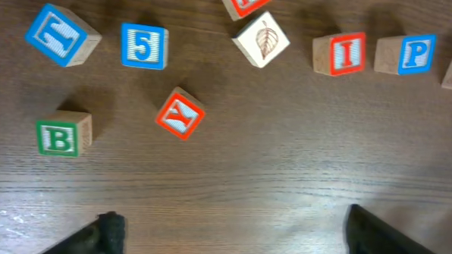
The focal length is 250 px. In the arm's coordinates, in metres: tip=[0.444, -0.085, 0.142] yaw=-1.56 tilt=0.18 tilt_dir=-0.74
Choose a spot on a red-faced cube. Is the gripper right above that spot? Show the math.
Red-faced cube: at (180, 117)
Spot straight below the gripper: (206, 122)
Offset right in the picture ~ -0.022 m
Offset up in the picture ~ 0.013 m
Picture right, in the arm's axes = (cos(yaw), sin(yaw)) = (cos(-1.56), sin(-1.56)) = (0.011, -1.000)
Picture up, in the arm's axes = (-sin(yaw), cos(yaw)) = (1.000, 0.011)
Move = offset right * picture right + offset up * picture up = -0.022 * (0.011, -1.000) + 0.013 * (1.000, 0.011) = (0.013, 0.022) m
Goal = tip + move = (0.444, -0.085) + (0.013, 0.022) = (0.457, -0.063) m
Distance to move = sqrt(0.013**2 + 0.022**2) = 0.026 m
Lined up (within 0.02 m)? 0.026 >= 0.02, so no
